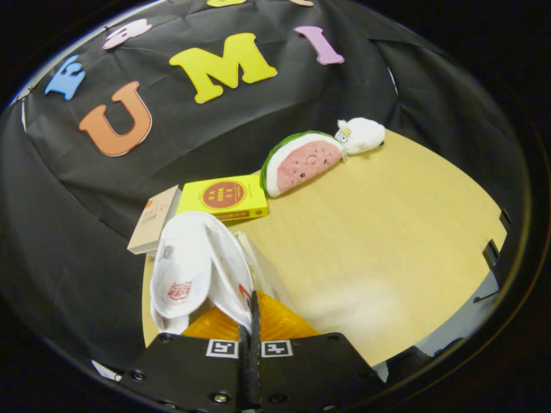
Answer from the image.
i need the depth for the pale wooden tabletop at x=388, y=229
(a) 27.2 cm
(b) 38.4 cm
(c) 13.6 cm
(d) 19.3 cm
b

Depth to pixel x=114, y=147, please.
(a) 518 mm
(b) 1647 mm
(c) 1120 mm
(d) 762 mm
a

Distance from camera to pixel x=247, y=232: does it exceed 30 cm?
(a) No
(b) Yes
b

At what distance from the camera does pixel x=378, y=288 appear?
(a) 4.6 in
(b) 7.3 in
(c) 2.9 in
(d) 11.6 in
d

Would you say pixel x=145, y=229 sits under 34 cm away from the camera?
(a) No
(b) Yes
a

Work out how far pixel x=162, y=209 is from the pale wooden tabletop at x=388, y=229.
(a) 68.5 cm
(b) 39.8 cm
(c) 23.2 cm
a

